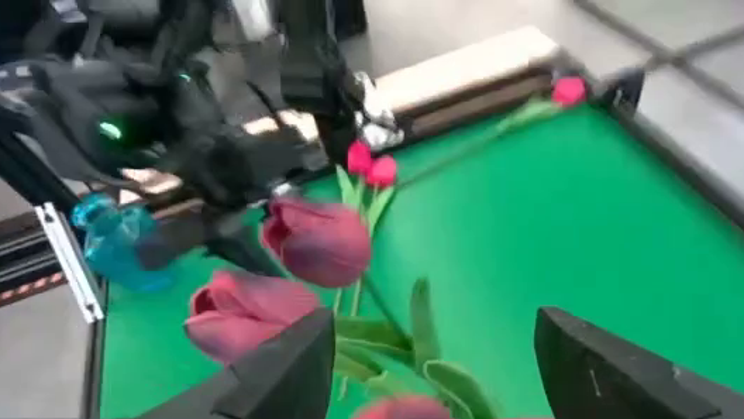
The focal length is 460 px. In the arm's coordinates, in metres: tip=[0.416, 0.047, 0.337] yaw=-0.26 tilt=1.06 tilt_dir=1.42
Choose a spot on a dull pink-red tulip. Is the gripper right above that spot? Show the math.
Dull pink-red tulip: at (316, 237)
Where the gripper would land: below the picture
Offset right in the picture ≈ -0.044 m
Offset up in the picture ≈ 0.057 m
Picture right, in the arm's axes = (cos(yaw), sin(yaw)) = (cos(-0.26), sin(-0.26)) = (0.966, -0.257)
Picture up, in the arm's axes = (-sin(yaw), cos(yaw)) = (0.257, 0.966)
Move = offset right · picture right + offset up · picture up = -0.044 · (0.966, -0.257) + 0.057 · (0.257, 0.966) = (-0.028, 0.066) m
New position = tip + move = (0.416, 0.047) + (-0.028, 0.066) = (0.388, 0.113) m
Distance to move = √((-0.028)² + 0.066²) = 0.072 m
Lined up (within 0.02 m)? 0.072 ≥ 0.02, so no
